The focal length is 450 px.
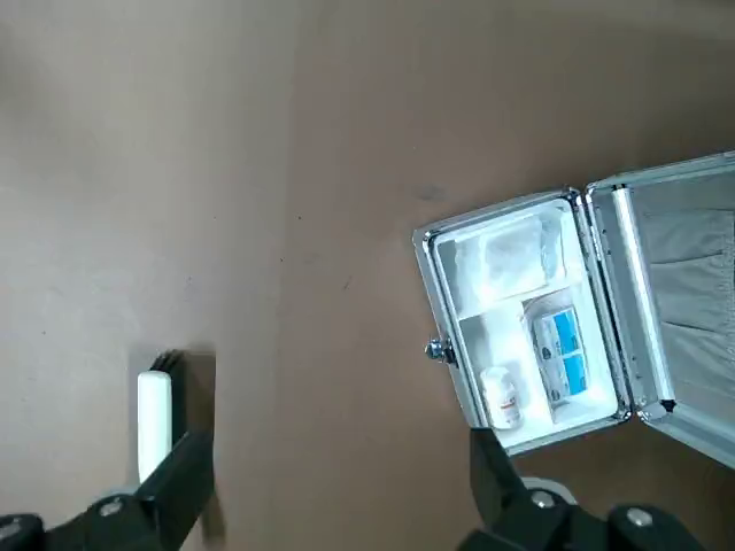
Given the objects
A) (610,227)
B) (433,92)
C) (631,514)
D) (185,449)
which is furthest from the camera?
(433,92)

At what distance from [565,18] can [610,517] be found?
0.587 m

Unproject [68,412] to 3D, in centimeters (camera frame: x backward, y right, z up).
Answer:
(-56.7, -38.6, -17.4)

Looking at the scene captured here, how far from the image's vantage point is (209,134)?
0.530m

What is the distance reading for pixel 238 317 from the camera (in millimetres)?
557

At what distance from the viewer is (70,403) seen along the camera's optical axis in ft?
1.855

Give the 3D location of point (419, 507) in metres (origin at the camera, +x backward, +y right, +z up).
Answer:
(-0.591, 0.068, -0.308)

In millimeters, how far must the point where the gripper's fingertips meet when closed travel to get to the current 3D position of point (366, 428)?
445

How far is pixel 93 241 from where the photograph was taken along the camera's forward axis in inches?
21.34

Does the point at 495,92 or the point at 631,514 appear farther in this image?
the point at 495,92

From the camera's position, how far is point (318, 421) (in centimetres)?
57.5

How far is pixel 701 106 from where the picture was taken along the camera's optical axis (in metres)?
0.537

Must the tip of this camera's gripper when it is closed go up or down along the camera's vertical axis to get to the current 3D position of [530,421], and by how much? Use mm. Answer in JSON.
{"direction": "down", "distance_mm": 99}

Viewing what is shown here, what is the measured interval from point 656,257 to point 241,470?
1.765ft

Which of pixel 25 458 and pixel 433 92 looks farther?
pixel 25 458

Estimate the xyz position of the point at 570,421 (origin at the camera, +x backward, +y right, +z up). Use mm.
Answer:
(-473, 215, -155)

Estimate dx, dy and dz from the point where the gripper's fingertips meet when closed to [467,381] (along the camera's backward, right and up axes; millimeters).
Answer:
(-296, 109, -51)

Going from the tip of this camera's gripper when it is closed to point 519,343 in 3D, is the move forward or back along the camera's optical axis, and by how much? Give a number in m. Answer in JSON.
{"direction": "forward", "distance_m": 0.318}

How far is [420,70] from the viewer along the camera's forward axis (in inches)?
20.71

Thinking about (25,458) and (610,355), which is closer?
(610,355)

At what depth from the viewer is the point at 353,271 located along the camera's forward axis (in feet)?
1.813

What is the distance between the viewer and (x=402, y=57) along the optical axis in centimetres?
52.4

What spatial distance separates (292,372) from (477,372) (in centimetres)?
23.3

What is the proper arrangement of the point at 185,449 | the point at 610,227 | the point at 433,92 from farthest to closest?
the point at 433,92 → the point at 610,227 → the point at 185,449

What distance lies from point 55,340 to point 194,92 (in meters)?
0.355

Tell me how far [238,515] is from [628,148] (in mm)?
687

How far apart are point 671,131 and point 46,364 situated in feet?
2.728
